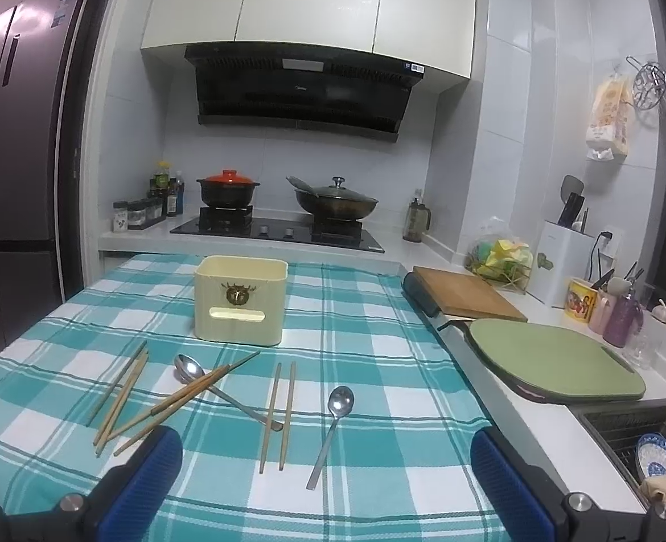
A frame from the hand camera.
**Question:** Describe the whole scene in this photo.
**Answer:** This is a kitchen with a table or counter covered by a checked cloth, on which chopsticks, spoons and a cream container are laid out. Behind it are a stove with cookware and a black range hood, and a counter with cutting boards runs along the right. Dark gripper parts show at the bottom edge.

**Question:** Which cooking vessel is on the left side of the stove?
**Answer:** A dark pot with a red-orange lid

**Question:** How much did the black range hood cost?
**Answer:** Can't tell from the photo

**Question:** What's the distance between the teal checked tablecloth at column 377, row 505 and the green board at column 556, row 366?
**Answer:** ~0.414 m

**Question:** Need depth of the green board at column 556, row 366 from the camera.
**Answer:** ~0.508 m

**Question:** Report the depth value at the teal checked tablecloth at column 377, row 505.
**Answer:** ~0.301 m

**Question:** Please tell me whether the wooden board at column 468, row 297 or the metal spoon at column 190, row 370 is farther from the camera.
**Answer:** the wooden board

